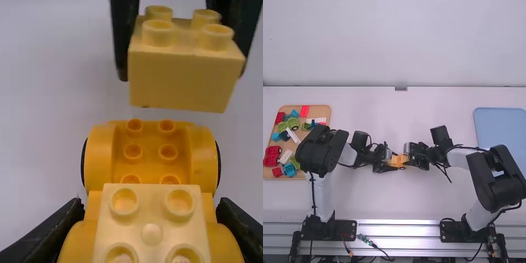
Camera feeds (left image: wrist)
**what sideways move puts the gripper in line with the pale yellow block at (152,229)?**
My estimate is 0.1 cm to the right.

